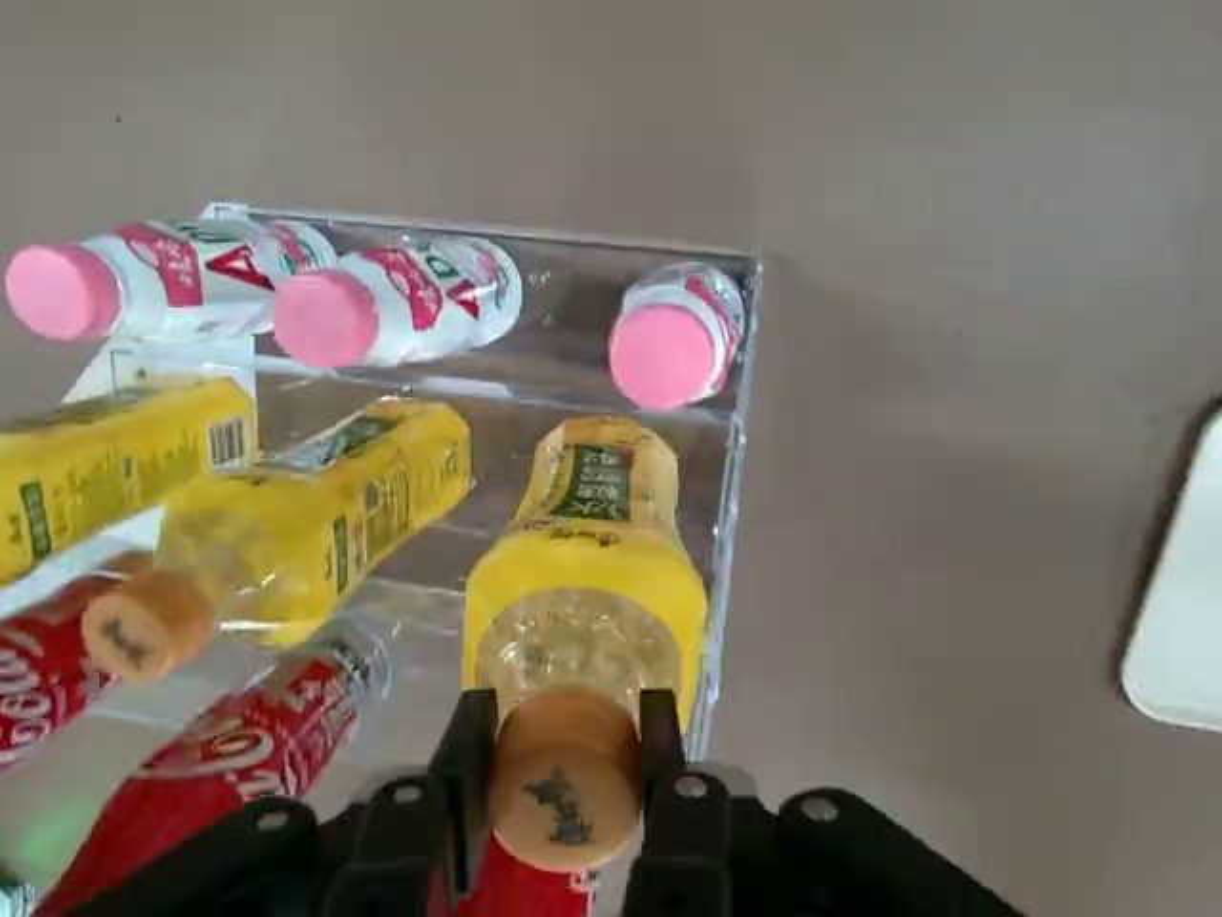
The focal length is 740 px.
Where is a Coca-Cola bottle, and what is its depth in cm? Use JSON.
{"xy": [52, 679], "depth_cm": 27.9}
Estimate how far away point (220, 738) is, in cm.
26.1
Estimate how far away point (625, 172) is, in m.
0.451
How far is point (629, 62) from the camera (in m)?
0.433
